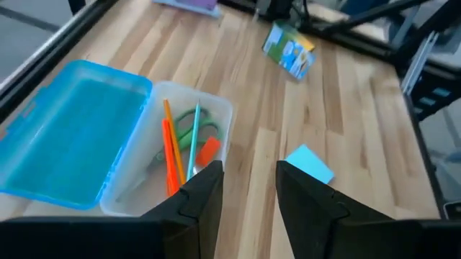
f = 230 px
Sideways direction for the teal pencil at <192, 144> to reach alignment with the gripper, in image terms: right.
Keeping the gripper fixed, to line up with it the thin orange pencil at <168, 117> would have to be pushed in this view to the right.
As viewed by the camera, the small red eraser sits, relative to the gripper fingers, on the left.
